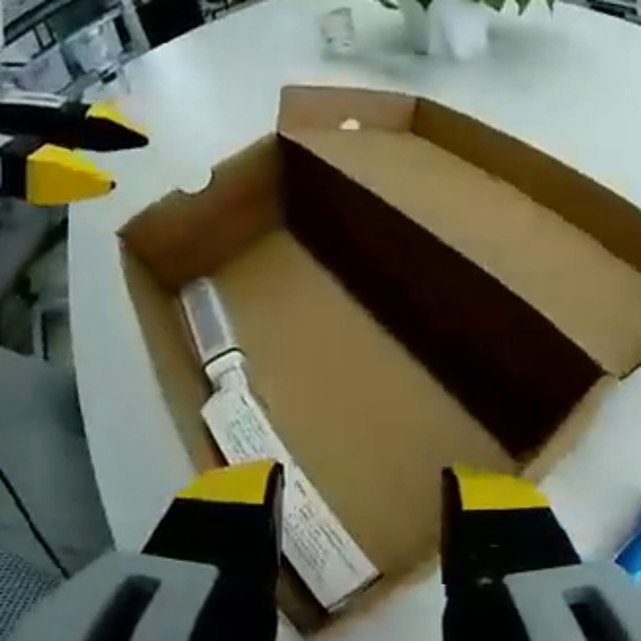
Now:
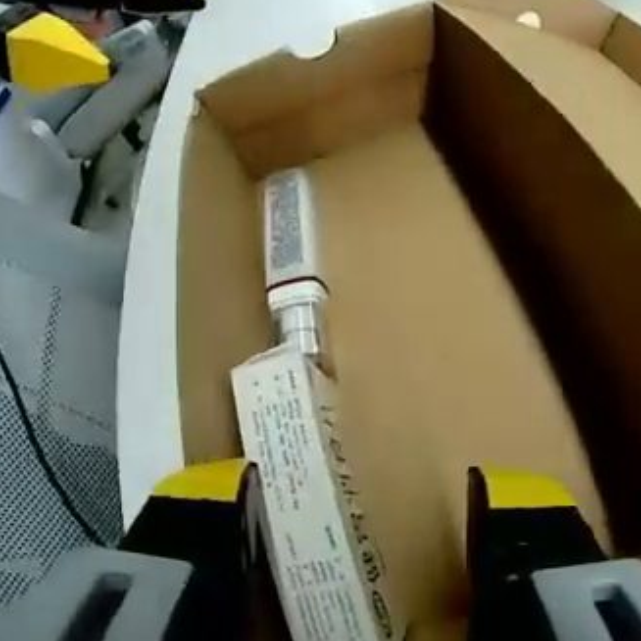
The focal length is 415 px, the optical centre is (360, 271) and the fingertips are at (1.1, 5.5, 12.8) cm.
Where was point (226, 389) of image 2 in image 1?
[193, 428]
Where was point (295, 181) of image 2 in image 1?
[204, 286]
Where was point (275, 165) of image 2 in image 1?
[186, 278]
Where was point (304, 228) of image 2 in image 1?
[220, 316]
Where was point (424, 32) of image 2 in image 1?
[275, 158]
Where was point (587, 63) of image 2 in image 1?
[402, 146]
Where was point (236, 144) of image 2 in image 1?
[151, 268]
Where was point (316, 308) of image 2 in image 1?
[243, 370]
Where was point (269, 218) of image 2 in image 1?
[191, 316]
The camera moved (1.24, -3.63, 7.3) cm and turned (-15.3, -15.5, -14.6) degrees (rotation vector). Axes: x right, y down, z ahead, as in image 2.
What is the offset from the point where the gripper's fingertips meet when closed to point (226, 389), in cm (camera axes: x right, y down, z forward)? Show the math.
Same point in image 1: (193, 428)
Lens distortion: significant, but it mostly cancels in the depth
Without the rotation = (193, 428) rotated by (15.3, 15.5, 14.6) degrees = (301, 277)
Parallax in y = 277 - 389 = -112 px
Pixels from centre = 277 - 271 = 6 px
Depth = (focal length * move down - pixels from centre * move ahead) / parallax = (415 * (-3.63) - 6 * 7.3) / (-112) = (-1506.45 - 43.8) / (-112) = -1550.25 / (-112) = 13.8 cm
Right of the camera: about -4.8 cm
Down from the camera: about 4.2 cm
From the fingertips = (right, down, depth) - fingertips = (-4.8, 4.2, 13.8) - (1.1, 5.5, 12.8) = (-5.9, -1.3, 1.0) cm
Between the fingers? no
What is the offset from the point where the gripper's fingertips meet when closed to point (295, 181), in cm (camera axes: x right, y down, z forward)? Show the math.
Same point in image 1: (204, 286)
Lens distortion: too large to triangulate
Estimated depth: about 23.3 cm
Right of the camera: about -3.8 cm
Down from the camera: about -5.2 cm
From the fingertips = (right, down, depth) - fingertips = (-3.8, -5.2, 23.3) - (1.1, 5.5, 12.8) = (-4.9, -10.7, 10.5) cm
Between the fingers? no
